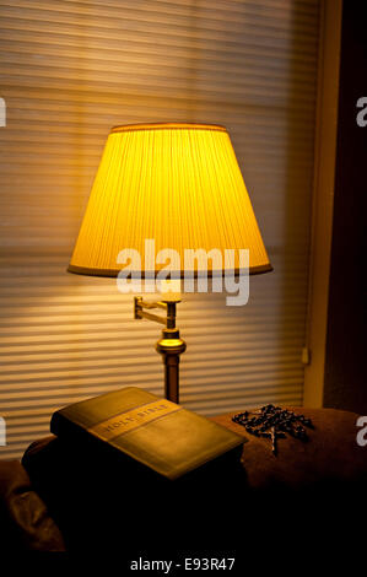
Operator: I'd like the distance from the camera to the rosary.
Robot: 137 centimetres
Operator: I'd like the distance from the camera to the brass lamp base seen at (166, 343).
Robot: 149 centimetres
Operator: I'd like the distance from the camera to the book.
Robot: 123 centimetres
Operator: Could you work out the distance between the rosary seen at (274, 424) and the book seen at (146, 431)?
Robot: 24 centimetres
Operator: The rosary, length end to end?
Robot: 13 centimetres
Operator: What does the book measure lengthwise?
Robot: 27 centimetres
